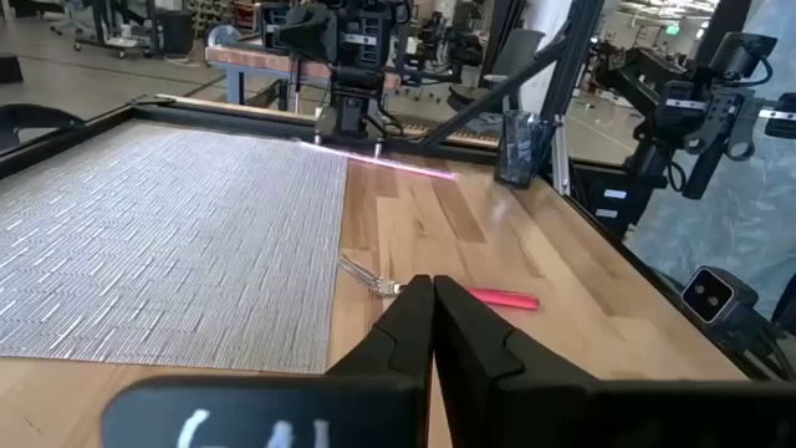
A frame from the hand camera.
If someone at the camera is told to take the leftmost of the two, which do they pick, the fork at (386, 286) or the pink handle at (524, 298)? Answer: the fork
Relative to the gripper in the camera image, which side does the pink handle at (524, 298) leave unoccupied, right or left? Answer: left
